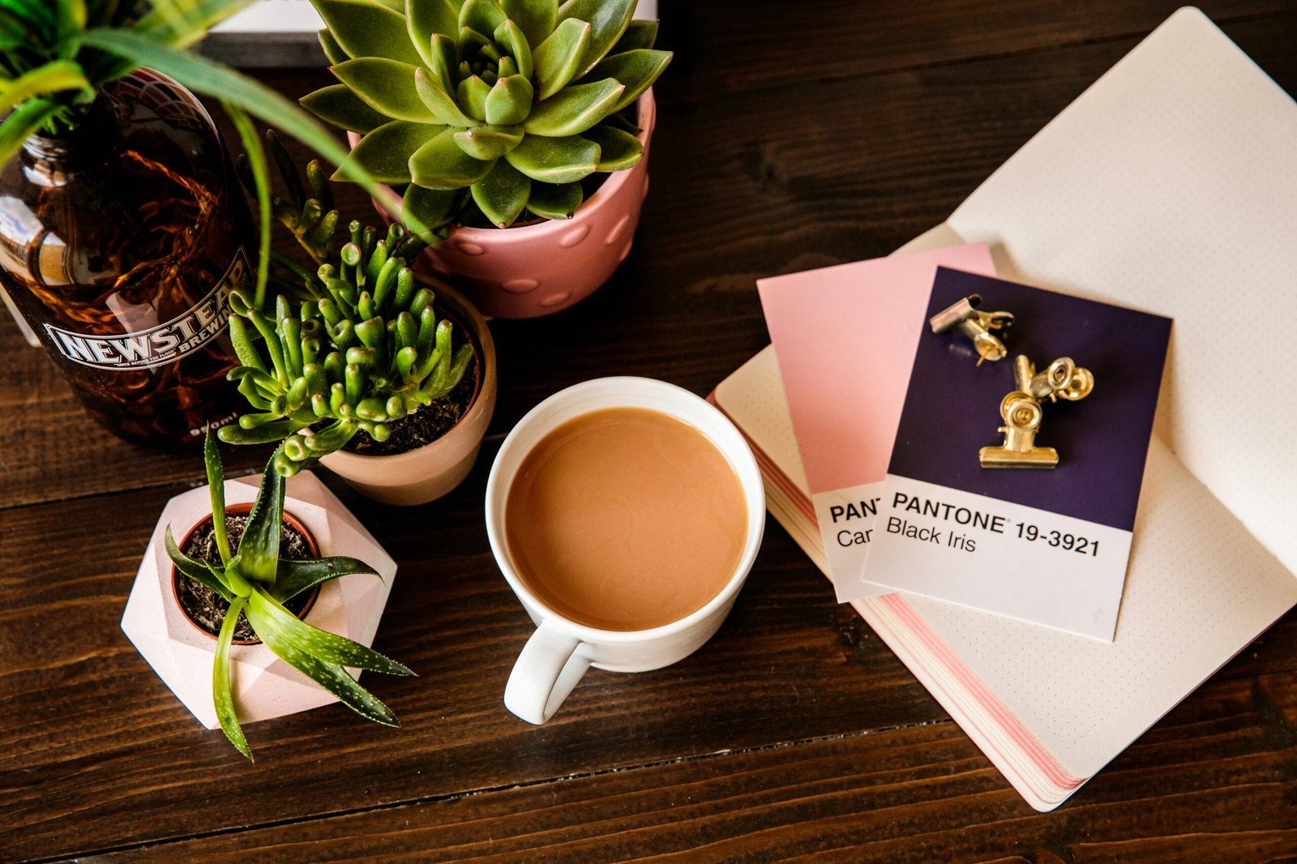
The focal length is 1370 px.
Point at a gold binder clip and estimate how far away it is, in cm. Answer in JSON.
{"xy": [1033, 412], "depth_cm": 53.0}
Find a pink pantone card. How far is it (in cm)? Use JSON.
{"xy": [853, 382], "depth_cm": 55.5}
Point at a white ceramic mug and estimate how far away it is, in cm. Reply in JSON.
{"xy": [590, 643], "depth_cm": 46.4}
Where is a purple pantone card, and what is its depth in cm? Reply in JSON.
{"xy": [1022, 507], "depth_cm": 53.6}
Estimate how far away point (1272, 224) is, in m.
0.548
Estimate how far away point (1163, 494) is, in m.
0.541
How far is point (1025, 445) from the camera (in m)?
0.533
